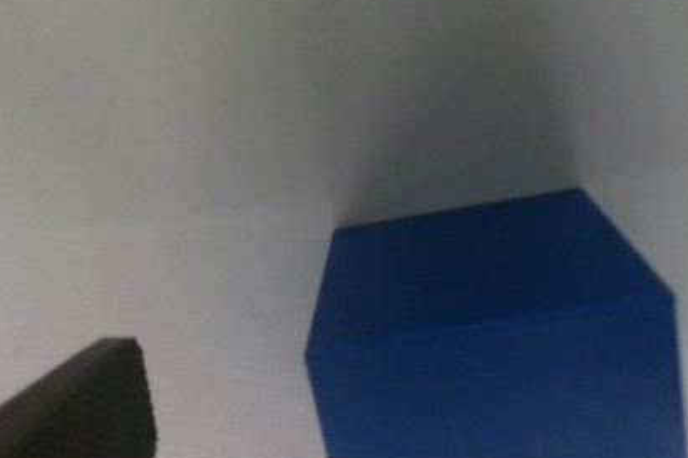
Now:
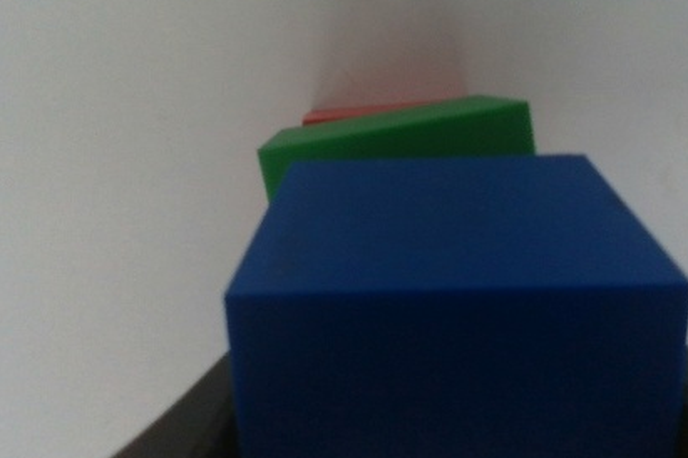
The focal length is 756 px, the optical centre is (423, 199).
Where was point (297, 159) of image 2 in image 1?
moved
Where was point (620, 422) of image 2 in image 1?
on the gripper
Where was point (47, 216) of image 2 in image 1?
out of view
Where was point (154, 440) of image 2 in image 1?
on the gripper
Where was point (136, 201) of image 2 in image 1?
out of view
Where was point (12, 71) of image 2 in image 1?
out of view
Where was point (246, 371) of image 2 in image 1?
on the gripper
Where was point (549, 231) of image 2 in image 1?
on the gripper
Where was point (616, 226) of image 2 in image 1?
on the gripper
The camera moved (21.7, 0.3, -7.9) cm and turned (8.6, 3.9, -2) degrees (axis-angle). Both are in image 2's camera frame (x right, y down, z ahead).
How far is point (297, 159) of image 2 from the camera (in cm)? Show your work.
Same point in image 1: it moved, so can't triangulate
Depth ≈ 14.8 cm
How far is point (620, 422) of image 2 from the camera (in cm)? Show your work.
Same point in image 1: it moves with the camera, so can't triangulate
Depth ≈ 9.7 cm
